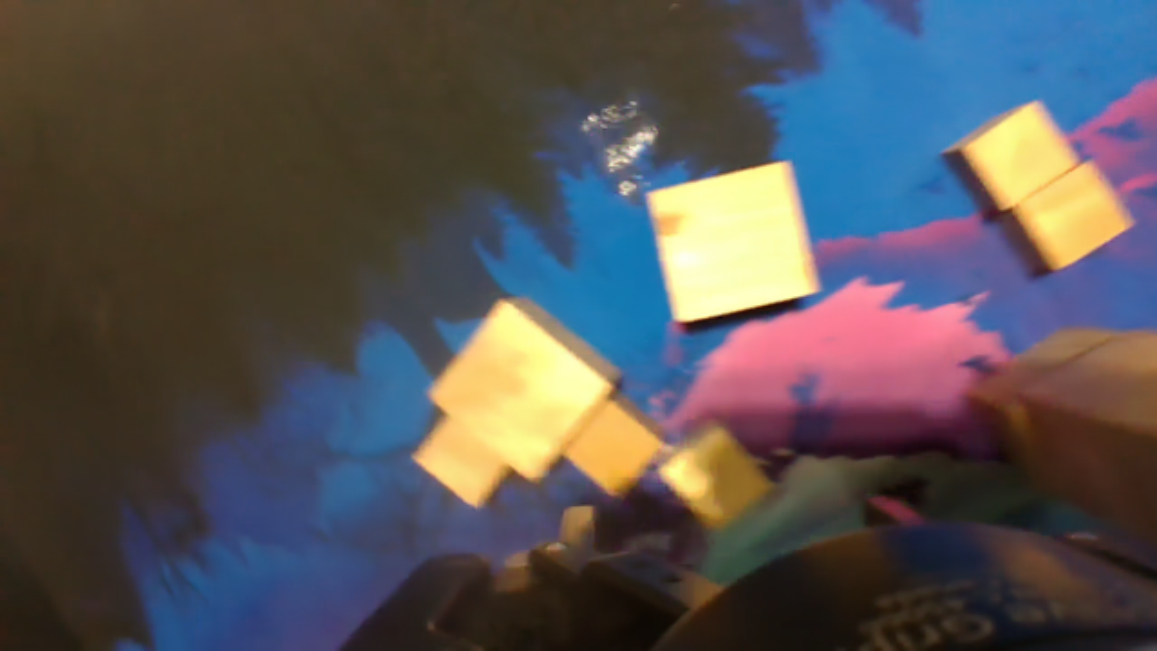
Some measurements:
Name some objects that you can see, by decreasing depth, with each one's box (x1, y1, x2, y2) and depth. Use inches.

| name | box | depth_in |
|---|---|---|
| crumpled clear plastic | [700, 454, 1105, 584] | 13.6 |
| crumpled clear plastic | [582, 99, 660, 199] | 13.6 |
| wooden block | [412, 418, 510, 508] | 12.8 |
| wooden block | [566, 396, 663, 495] | 12.6 |
| wooden block | [660, 427, 774, 528] | 12.5 |
| wooden block | [945, 101, 1079, 212] | 12.0 |
| wooden block | [1012, 163, 1133, 271] | 12.0 |
| wooden block | [430, 300, 618, 481] | 11.9 |
| wooden block | [647, 163, 819, 322] | 11.6 |
| wooden block | [1018, 333, 1157, 544] | 9.3 |

